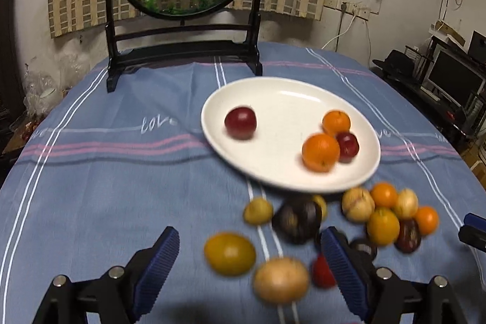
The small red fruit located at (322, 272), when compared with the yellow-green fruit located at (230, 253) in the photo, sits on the right.
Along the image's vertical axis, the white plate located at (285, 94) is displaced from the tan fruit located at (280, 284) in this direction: up.
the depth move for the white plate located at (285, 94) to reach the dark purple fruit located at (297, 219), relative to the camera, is closer
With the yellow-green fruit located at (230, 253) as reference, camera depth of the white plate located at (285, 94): farther.
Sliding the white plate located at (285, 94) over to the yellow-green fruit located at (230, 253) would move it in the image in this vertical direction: down.
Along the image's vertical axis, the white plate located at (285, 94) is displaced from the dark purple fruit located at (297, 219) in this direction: up.
